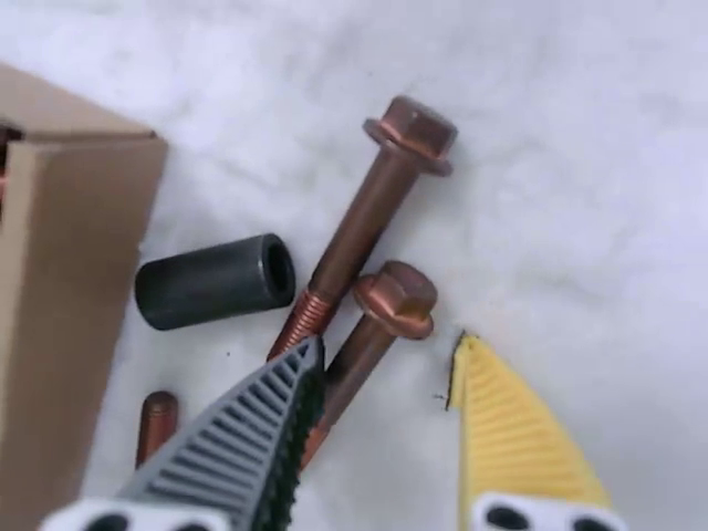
I'd like the distance from the camera to the cardboard box at (55,278). Measure in centimetres. Answer: 10.7
Distance of the spot at (697,157) from the lens in centimetres? Answer: 11.1
is the camera less than 18cm away from the dark sleeve at (211,282)
Write 1 for yes and 0 for no. Answer: 1
Camera distance of the spot at (664,329) in centimetres? Answer: 12.1
Estimate the distance between the camera and the spot at (547,385). Measure in centimetres. Answer: 12.9
The spot at (151,61): more than 9cm from the lens or not? Write 1 for yes and 0 for no. Answer: 1
What's the camera's distance to the spot at (601,127) in centimetres? Answer: 11.2
